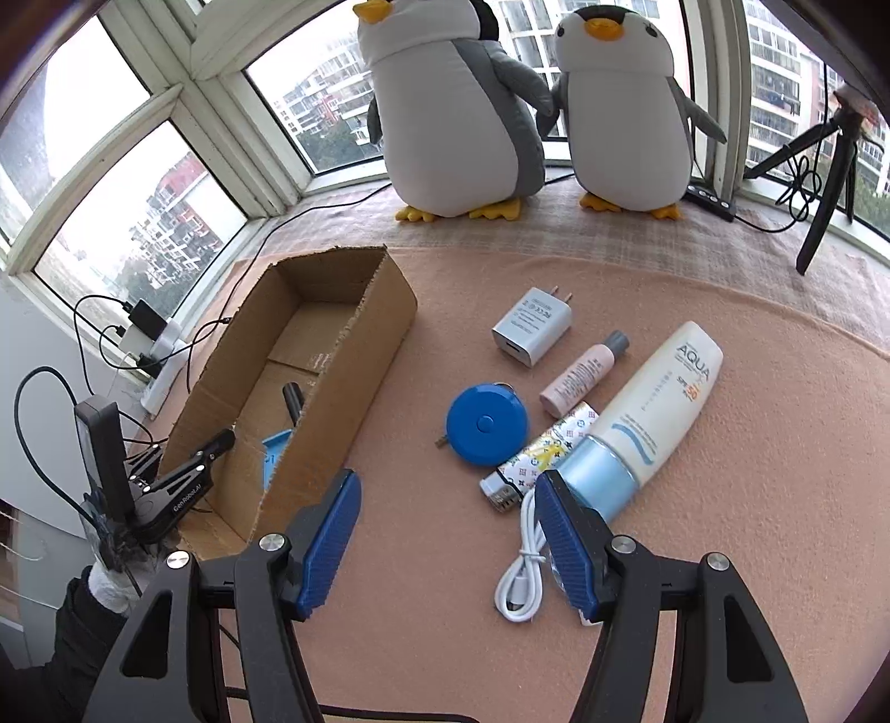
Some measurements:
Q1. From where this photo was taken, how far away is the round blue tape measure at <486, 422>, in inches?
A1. Roughly 8.0 inches from the viewpoint.

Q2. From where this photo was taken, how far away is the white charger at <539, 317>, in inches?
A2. Roughly 8.7 inches from the viewpoint.

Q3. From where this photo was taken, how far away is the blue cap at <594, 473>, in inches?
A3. Roughly 6.1 inches from the viewpoint.

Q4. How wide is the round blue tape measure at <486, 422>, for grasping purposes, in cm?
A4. It's about 4.9 centimetres across.

